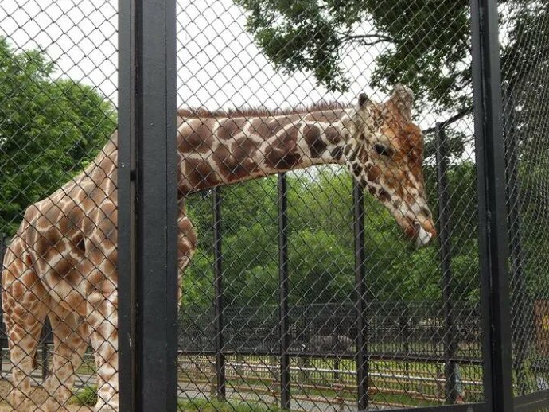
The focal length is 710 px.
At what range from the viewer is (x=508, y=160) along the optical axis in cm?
355

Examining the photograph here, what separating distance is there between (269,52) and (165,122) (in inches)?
64.6

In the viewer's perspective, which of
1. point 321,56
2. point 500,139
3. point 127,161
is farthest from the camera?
point 321,56

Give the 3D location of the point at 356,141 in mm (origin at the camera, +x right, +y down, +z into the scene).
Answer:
(498, -393, 4356)

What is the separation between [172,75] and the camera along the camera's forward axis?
2.24m

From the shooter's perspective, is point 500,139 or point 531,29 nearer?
point 500,139

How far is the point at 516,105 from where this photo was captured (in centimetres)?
373

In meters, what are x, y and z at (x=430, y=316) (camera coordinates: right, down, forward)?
(1.53, 1.09, 7.06)

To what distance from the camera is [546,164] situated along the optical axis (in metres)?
4.16

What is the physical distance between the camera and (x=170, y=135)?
2.23 metres

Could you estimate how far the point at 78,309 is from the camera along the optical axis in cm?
455

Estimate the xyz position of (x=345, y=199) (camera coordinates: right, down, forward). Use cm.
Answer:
(68, -6, 689)

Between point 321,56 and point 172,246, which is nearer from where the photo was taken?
point 172,246

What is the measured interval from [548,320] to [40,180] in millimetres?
5691

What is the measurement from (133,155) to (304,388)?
2.89m

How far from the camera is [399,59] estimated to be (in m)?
7.68

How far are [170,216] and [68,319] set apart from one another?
375 centimetres

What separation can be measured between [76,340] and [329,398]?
3514 millimetres

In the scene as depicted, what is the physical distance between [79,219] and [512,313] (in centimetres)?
271

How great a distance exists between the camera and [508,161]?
3.56 metres

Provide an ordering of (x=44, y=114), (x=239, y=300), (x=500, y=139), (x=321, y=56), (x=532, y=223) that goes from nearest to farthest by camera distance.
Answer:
(x=44, y=114) → (x=500, y=139) → (x=532, y=223) → (x=321, y=56) → (x=239, y=300)

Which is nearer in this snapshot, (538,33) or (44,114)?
(44,114)

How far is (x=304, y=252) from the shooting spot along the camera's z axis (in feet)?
22.4
